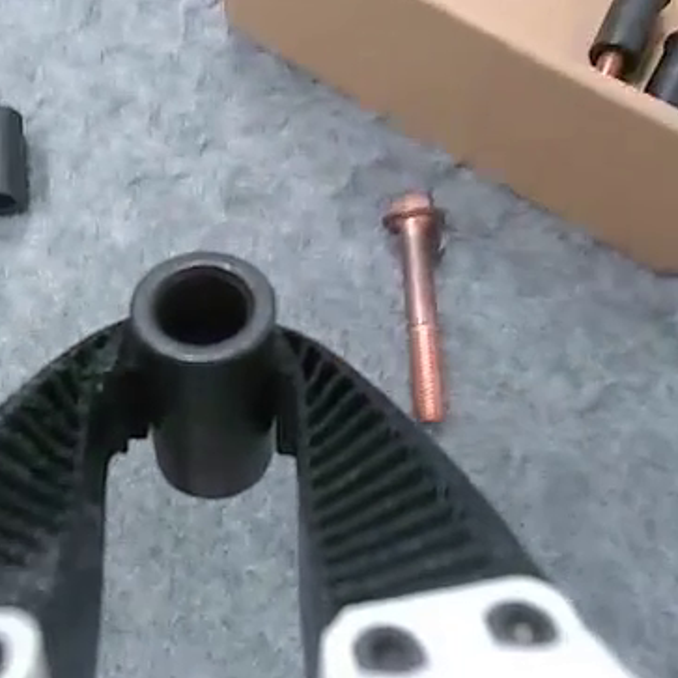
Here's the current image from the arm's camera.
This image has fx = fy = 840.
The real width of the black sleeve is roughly 1.9 centimeters.
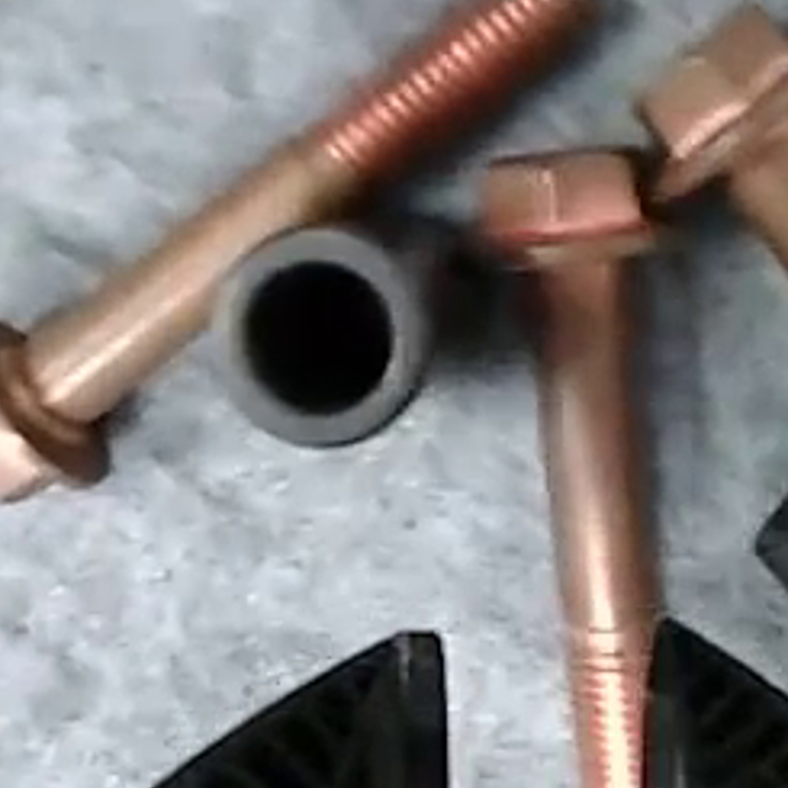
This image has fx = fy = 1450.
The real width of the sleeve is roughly 1.9 centimeters.
